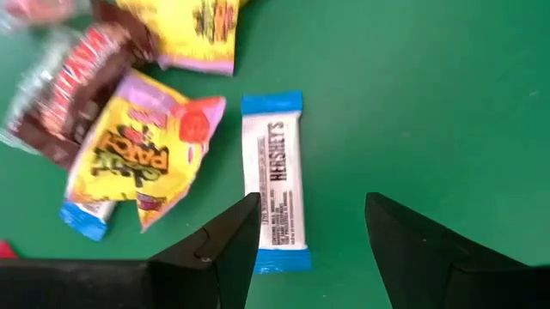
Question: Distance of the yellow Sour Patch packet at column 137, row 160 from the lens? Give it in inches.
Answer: 5.6 inches.

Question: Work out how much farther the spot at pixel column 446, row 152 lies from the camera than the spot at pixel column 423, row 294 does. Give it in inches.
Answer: 3.0 inches.

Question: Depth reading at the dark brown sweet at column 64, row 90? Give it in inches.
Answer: 6.0 inches.

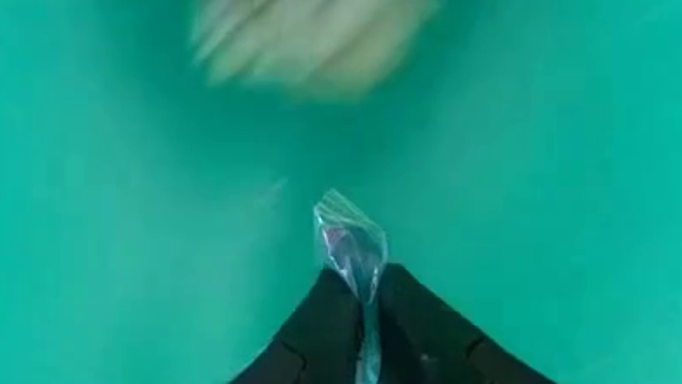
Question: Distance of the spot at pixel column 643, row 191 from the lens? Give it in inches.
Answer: 5.9 inches.

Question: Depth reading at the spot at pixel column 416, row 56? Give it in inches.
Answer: 6.0 inches.

